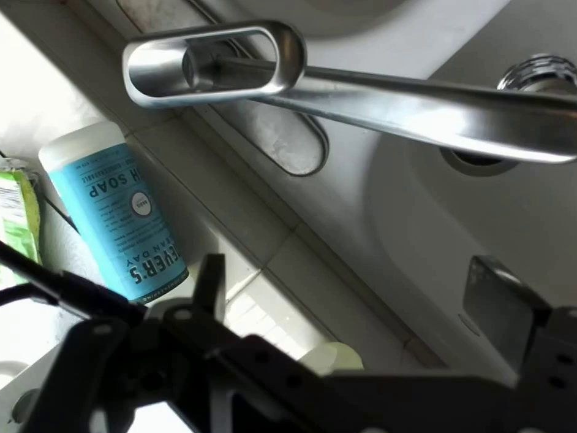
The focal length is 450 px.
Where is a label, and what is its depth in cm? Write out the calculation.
Pixel: (98, 183)
Endpoints: (86, 243), (157, 208)
Size in the image = sqrt((157 - 86)^2 + (243 - 208)^2) = 79 px
Physical size ≈ 5.7 cm
Distance from the camera = focal length * physical size / size in the image = 450 * 5.7 / 79 = 32.5 cm
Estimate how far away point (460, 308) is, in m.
0.411
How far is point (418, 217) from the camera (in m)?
0.395
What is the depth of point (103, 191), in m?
0.320
